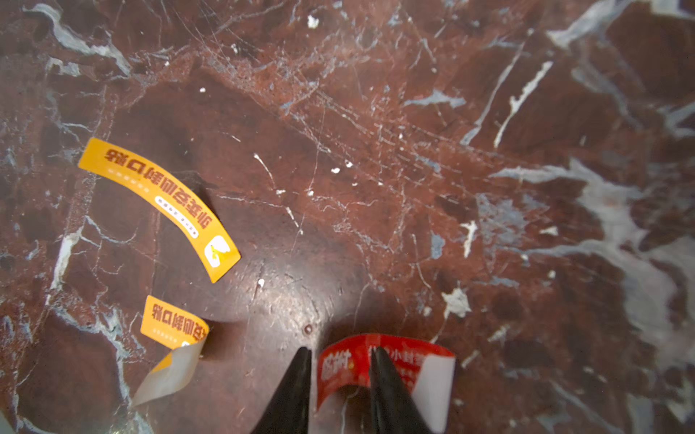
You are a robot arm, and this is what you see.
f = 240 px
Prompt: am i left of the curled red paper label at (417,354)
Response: Yes.

